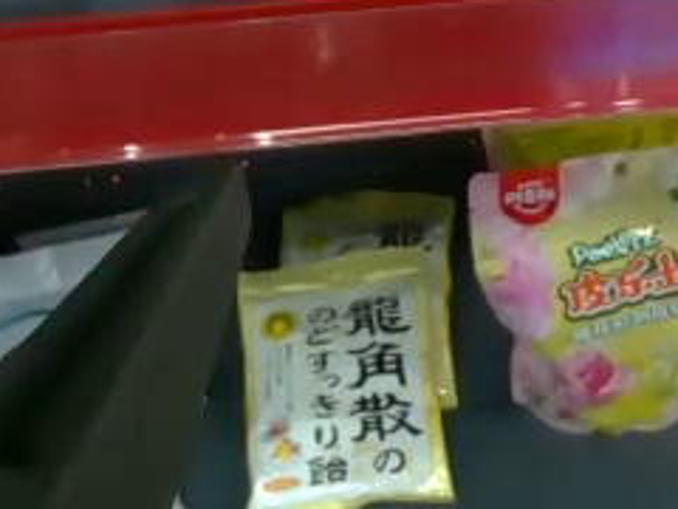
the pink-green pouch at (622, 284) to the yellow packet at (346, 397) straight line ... 20.7 cm
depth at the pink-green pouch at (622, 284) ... 51.4 cm
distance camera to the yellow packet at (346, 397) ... 62.6 cm
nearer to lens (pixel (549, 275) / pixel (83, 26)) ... pixel (83, 26)
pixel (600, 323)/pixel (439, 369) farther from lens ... pixel (439, 369)
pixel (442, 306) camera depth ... 66.7 cm
